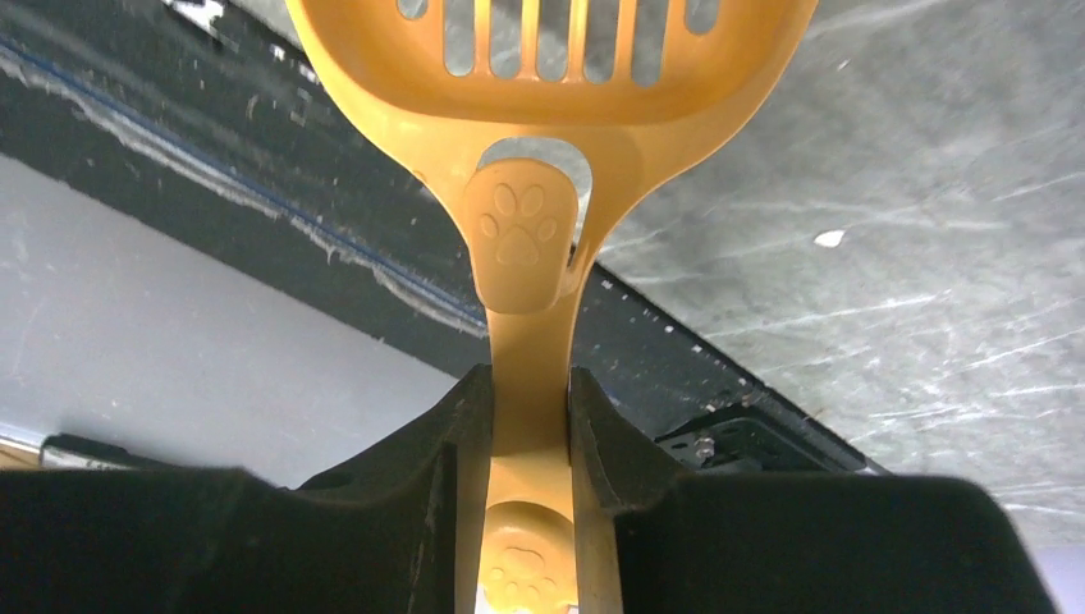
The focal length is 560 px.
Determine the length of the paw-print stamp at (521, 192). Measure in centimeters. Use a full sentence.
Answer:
At full length, the paw-print stamp at (521, 192) measures close to 3.1cm.
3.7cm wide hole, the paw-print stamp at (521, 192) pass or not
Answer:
yes
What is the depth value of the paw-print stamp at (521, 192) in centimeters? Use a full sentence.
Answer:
By my estimate, the paw-print stamp at (521, 192) is 10.5cm from the camera.
